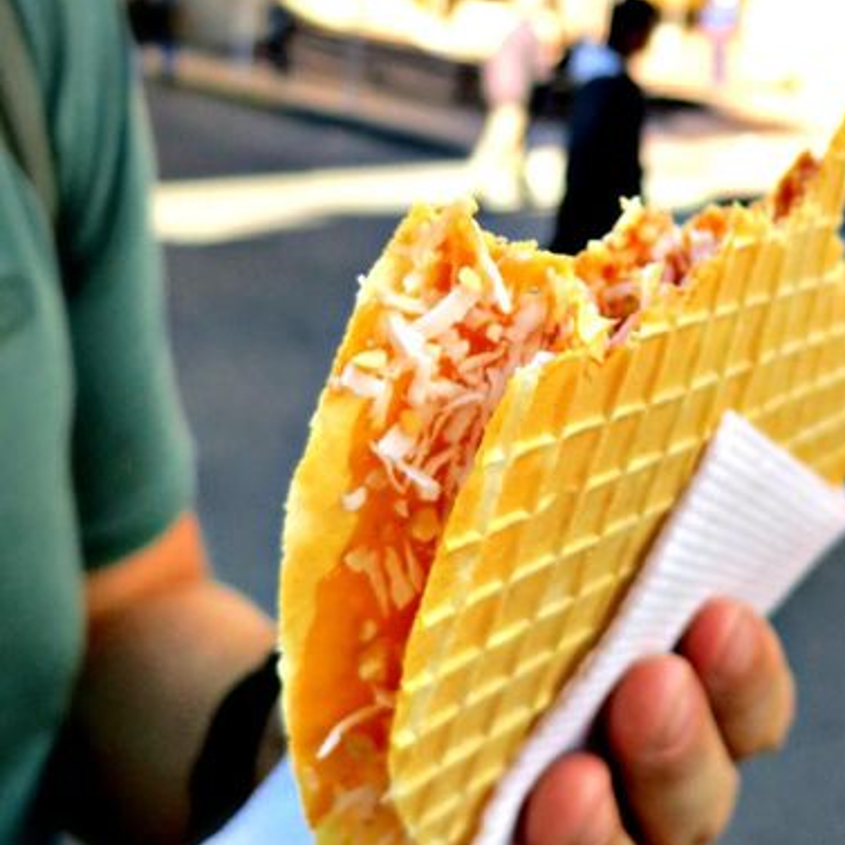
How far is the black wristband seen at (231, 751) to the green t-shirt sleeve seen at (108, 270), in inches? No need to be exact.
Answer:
Around 7 inches.
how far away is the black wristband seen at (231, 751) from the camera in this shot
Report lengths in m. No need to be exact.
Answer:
Close to 0.62 meters.
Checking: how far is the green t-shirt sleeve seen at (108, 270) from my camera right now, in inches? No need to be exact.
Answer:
The green t-shirt sleeve seen at (108, 270) sits about 27 inches away.
